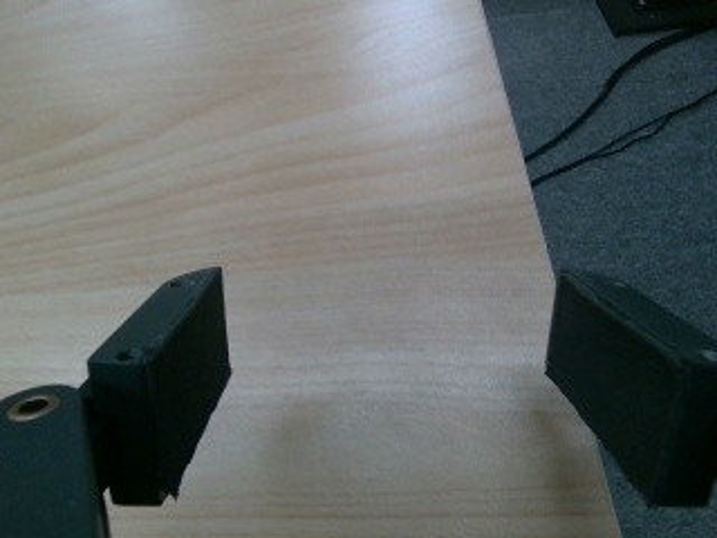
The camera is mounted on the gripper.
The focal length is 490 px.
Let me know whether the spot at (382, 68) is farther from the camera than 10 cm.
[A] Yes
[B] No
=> [A] Yes
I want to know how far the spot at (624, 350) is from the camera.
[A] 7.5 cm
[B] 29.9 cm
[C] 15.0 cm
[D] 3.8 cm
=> [A] 7.5 cm
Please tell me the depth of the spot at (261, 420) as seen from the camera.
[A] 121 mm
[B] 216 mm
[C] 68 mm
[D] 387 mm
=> [A] 121 mm
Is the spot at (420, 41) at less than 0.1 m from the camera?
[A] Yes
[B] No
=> [B] No
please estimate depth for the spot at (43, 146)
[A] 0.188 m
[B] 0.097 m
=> [A] 0.188 m
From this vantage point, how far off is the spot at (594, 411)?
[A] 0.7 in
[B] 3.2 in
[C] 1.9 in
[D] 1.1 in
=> [B] 3.2 in
